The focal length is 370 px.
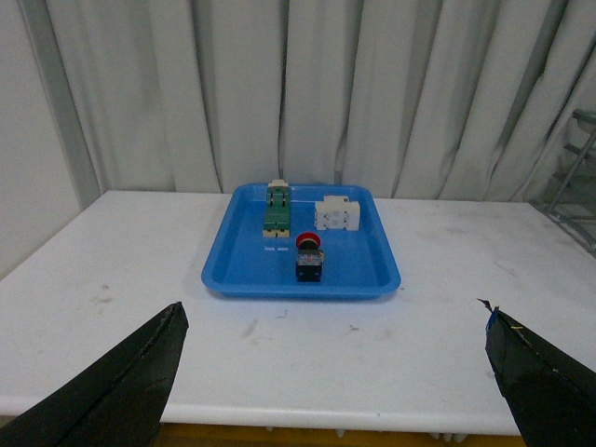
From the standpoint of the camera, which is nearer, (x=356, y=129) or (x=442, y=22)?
(x=442, y=22)

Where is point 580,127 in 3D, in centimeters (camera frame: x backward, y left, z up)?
(-63.9, -49.1, 17.7)

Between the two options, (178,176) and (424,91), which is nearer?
(424,91)

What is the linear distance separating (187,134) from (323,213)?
0.288m

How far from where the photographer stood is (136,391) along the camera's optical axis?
75 mm

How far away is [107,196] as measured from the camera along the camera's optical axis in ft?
2.438

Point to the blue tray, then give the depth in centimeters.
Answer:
[243,265], 55.2 centimeters

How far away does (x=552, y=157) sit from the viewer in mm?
685

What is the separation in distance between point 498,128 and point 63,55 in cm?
75.2

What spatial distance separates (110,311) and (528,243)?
2.151 ft

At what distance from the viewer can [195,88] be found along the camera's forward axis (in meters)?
0.626

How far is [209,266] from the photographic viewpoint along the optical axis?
49.9cm

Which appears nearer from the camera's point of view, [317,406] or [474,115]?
[317,406]

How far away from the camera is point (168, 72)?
61.1 centimetres

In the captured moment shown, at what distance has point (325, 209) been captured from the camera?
2.064 ft

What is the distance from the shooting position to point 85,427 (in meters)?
0.061

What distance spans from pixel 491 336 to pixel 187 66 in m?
0.630

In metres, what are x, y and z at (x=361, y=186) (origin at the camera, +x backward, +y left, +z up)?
(-0.740, -0.127, 0.084)
